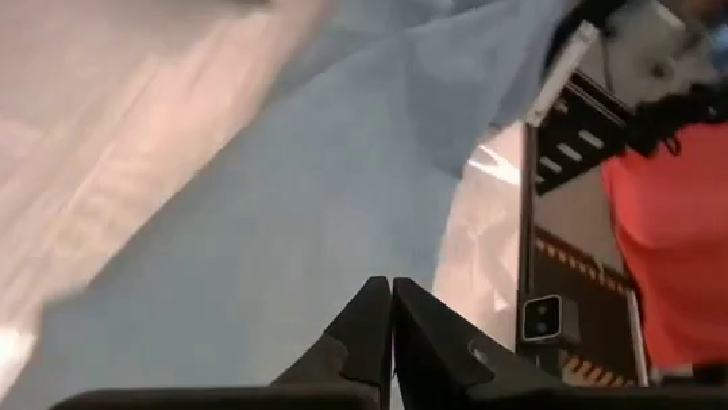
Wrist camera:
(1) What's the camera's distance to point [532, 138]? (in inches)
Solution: ~25.2 inches
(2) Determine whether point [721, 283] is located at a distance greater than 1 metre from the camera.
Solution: Yes
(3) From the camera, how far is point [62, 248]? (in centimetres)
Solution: ~27.4 centimetres
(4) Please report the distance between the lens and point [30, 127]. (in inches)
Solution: ~11.6 inches
